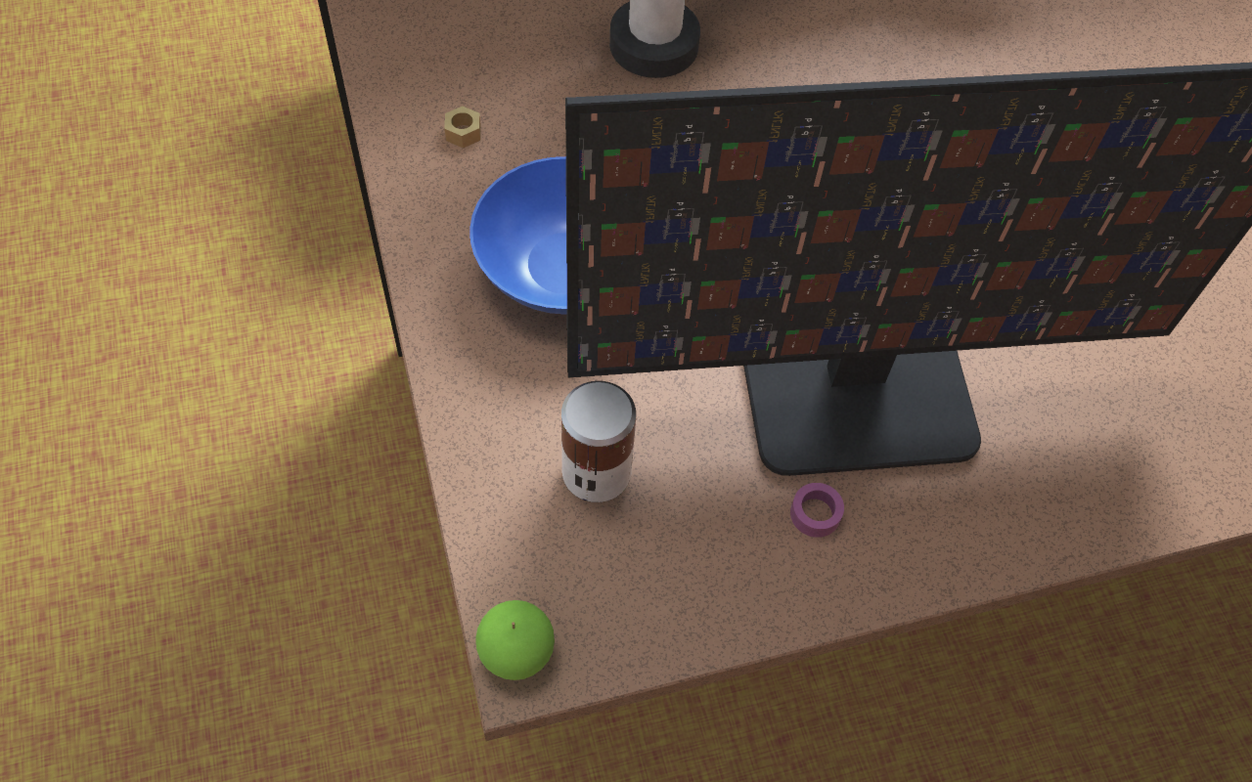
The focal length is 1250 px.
> At what distance from the camera does the nut at column 460, row 119 appear?
A. 0.97 metres
B. 2.05 metres
C. 2.98 metres
D. 1.41 metres
D.
> At what distance from the camera does the point at column 249, row 243 appear?
A. 2.36 metres
B. 0.27 metres
C. 1.15 metres
D. 0.56 metres
A.
> At what distance from the camera does the point at column 533, row 166 appear?
A. 1.31 metres
B. 2.18 metres
A.
> At what distance from the camera does the monitor at column 894, row 238 appear?
A. 1.02 metres
B. 1.51 metres
C. 2.22 metres
A.
> At what distance from the camera does the can at column 598, row 440 appear?
A. 2.77 metres
B. 1.73 metres
C. 1.08 metres
C.
> At what distance from the camera does the point at column 865, row 333 appear?
A. 0.73 metres
B. 1.15 metres
C. 0.46 metres
D. 0.30 metres
B.
